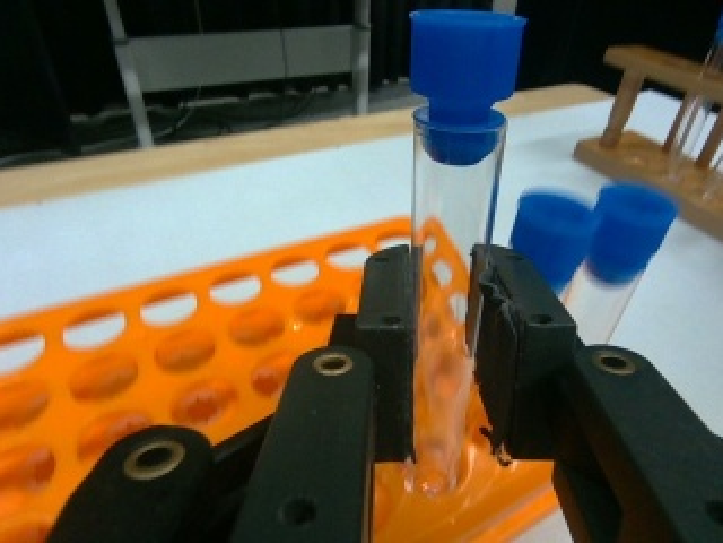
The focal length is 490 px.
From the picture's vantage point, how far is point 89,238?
28.1 cm

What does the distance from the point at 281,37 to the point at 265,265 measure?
5.340ft

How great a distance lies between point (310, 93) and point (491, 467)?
2282 millimetres

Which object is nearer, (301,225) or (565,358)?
(565,358)

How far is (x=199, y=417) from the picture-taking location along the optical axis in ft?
0.465

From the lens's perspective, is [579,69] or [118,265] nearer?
[118,265]

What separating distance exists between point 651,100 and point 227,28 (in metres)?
1.697

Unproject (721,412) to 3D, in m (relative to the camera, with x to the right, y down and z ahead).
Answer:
(0.153, 0.060, 0.196)

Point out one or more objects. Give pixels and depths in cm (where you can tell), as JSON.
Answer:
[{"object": "orange rack", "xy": [145, 374], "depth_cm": 14.7}, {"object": "clear tube", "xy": [457, 227]}]

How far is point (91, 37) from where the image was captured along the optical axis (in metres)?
1.787

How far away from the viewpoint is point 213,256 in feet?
0.893

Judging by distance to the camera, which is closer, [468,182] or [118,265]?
[468,182]

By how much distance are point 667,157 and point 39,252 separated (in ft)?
1.391

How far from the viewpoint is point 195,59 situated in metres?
1.542

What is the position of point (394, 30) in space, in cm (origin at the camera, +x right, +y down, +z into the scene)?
(15.2, -109.4, 222.2)

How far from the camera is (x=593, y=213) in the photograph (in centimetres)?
9.4

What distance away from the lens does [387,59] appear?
7.532 ft

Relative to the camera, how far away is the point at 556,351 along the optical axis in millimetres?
70
